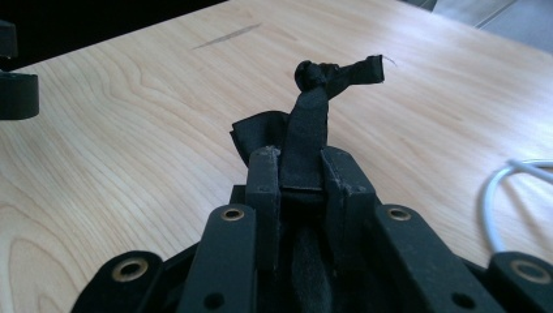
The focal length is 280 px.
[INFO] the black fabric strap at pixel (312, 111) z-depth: 127 millimeters
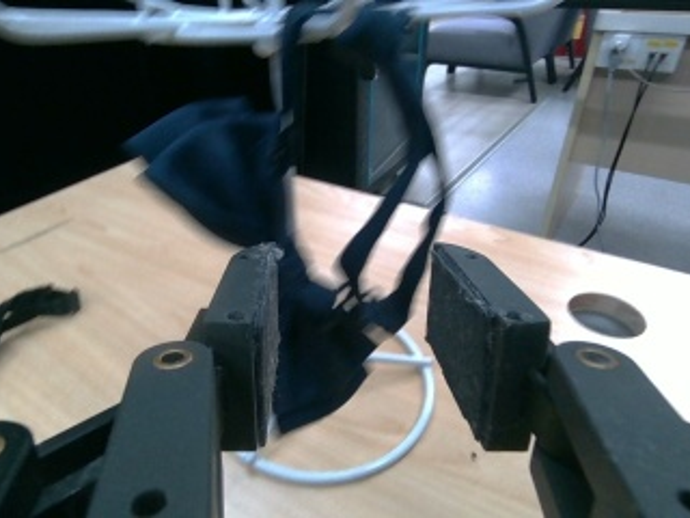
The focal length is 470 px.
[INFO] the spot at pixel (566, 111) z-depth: 2837 millimeters
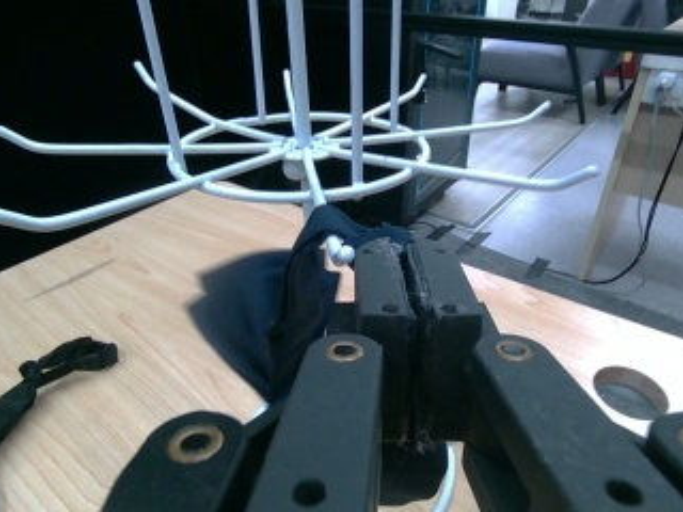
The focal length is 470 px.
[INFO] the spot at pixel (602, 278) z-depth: 1528 millimeters
